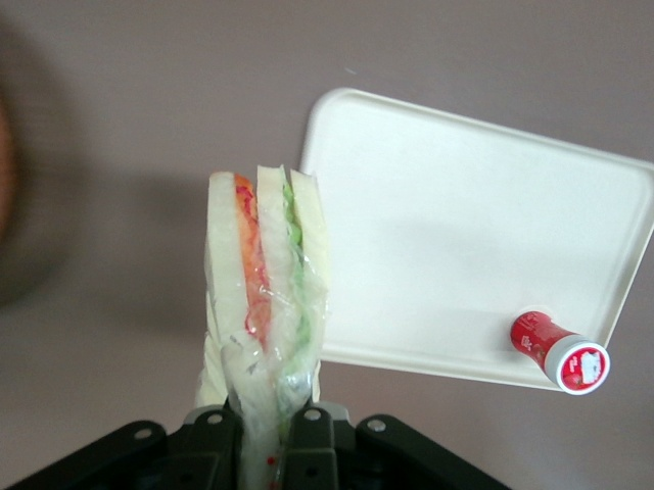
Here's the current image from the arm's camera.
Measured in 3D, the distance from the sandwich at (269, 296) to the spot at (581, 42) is 41.6 cm.
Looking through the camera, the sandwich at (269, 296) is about 13.4 cm away.
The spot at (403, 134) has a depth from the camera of 37.7 cm.
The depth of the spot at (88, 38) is 33.2 cm.
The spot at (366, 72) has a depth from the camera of 36.2 cm.
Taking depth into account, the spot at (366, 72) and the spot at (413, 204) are 13.1 cm apart.
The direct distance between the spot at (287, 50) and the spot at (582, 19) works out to 27.9 cm.
